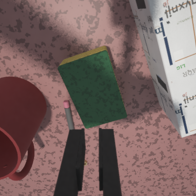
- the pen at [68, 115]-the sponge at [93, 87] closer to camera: the sponge
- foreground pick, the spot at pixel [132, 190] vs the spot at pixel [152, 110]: the spot at pixel [152, 110]
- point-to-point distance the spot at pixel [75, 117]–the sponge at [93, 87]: 8.3 centimetres
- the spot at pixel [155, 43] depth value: 15.4 centimetres
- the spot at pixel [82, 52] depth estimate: 22.4 centimetres
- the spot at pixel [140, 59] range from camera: 22.8 centimetres
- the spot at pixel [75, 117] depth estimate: 27.1 centimetres
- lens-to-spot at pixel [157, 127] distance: 28.0 centimetres
